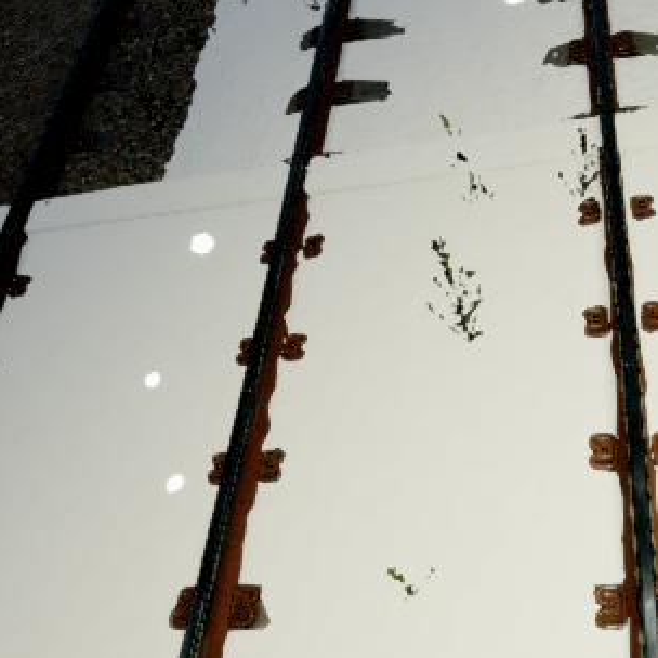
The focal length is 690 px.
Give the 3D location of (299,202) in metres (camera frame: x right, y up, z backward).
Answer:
(-0.15, 0.82, -5.03)

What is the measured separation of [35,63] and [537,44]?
499 centimetres

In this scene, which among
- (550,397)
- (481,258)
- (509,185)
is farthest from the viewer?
(509,185)

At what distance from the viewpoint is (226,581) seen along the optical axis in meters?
3.48

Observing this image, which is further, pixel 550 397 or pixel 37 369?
pixel 37 369

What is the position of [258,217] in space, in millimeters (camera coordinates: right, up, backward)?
(-439, 727, -5153)

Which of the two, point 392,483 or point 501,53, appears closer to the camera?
point 392,483

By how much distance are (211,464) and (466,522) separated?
60.4 inches

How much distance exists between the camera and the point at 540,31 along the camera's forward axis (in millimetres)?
5445

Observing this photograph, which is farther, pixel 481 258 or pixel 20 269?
pixel 20 269

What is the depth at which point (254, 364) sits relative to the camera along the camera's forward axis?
4115 millimetres

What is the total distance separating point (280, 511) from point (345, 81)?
3.56m

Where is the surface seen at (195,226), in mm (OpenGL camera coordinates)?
(-889, 677, -5336)

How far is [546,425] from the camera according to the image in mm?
3397

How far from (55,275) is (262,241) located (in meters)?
1.61

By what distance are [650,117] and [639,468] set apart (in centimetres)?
254

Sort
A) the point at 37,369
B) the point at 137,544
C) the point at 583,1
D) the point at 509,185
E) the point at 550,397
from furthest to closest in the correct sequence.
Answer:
the point at 583,1 → the point at 37,369 → the point at 509,185 → the point at 137,544 → the point at 550,397

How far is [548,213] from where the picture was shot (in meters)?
4.27

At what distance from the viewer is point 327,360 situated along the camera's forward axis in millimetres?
4169

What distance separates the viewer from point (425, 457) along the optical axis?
3536 mm

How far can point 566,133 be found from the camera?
456 centimetres

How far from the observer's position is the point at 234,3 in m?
7.45

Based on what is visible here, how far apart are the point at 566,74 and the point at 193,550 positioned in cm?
403
